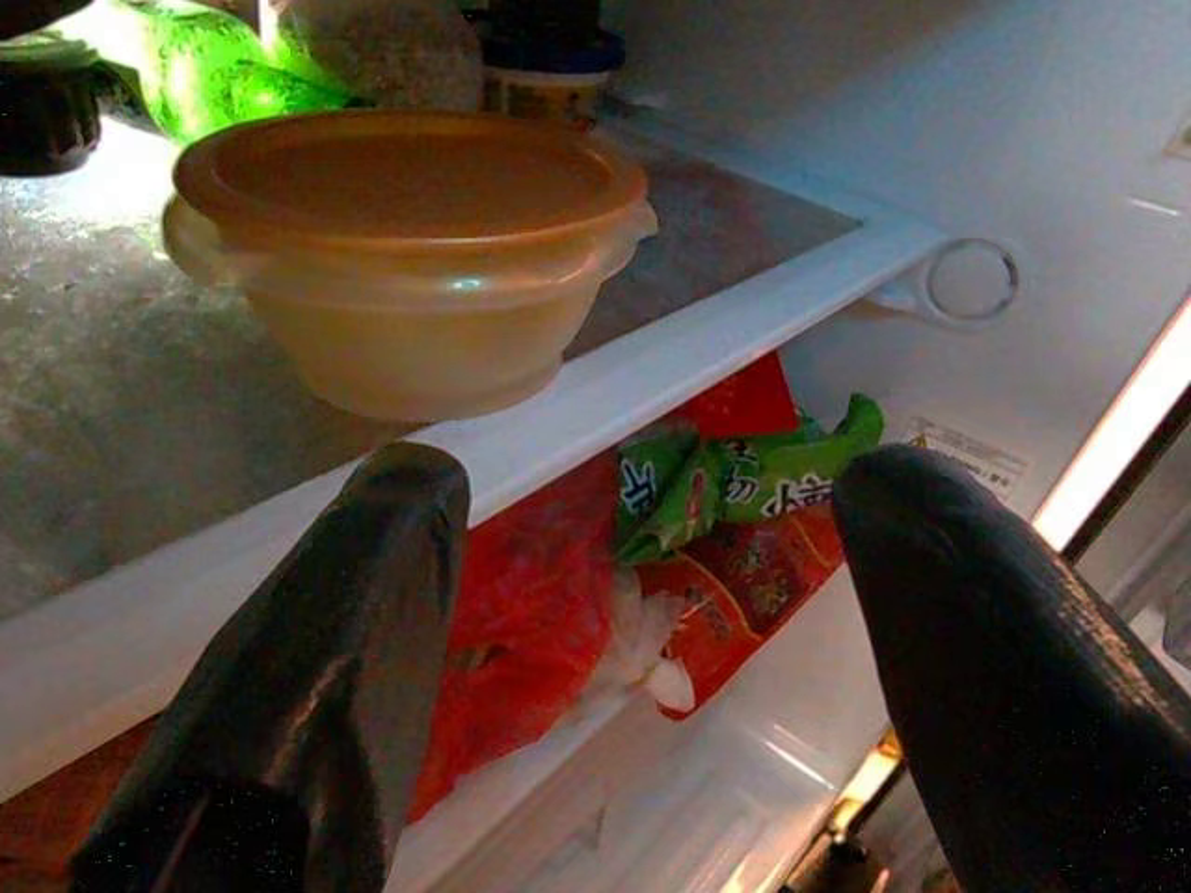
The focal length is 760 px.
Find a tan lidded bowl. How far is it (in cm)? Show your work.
Pixel: (410, 253)
Endpoints: (170, 254), (610, 275)
Apparent size = sqrt((610 - 170)^2 + (275 - 254)^2) = 441 px
Physical size ≈ 10.9 cm
Distance = focal length * physical size / apparent size = 760 * 10.9 / 441 = 18.8 cm
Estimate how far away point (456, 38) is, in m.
0.399
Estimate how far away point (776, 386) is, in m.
0.379
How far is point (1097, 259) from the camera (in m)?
0.376
